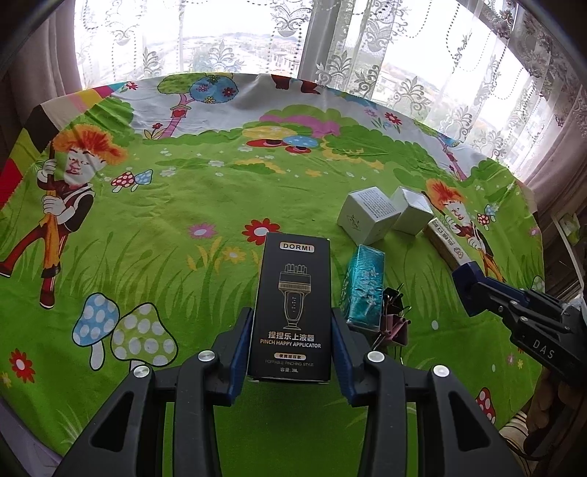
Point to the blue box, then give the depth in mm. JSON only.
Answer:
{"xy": [365, 287], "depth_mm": 154}

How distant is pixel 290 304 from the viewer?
111 mm

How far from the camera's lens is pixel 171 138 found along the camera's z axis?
11.36 inches

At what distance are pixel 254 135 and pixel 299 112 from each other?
121 millimetres

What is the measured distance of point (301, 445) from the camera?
0.369 ft

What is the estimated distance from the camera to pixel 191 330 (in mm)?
146

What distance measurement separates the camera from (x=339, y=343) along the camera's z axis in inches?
3.59

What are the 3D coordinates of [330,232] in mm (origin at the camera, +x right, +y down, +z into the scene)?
(41, -22, 223)

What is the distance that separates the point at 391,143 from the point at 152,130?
441 millimetres

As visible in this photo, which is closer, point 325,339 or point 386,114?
point 325,339

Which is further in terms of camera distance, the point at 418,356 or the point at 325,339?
the point at 418,356

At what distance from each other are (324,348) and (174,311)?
0.115 metres

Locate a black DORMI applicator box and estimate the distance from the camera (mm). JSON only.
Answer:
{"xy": [291, 292], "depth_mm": 114}

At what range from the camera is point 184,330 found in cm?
14.5

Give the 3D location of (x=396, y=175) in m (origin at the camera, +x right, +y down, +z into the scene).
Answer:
(0.175, -0.128, 0.324)

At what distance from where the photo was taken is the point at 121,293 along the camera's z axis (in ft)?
0.481

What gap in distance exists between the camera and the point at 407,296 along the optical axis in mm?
194

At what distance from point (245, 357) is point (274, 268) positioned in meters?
0.049

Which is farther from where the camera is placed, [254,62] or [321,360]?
[254,62]

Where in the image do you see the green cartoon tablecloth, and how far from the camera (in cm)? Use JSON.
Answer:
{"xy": [165, 257], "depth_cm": 17.4}
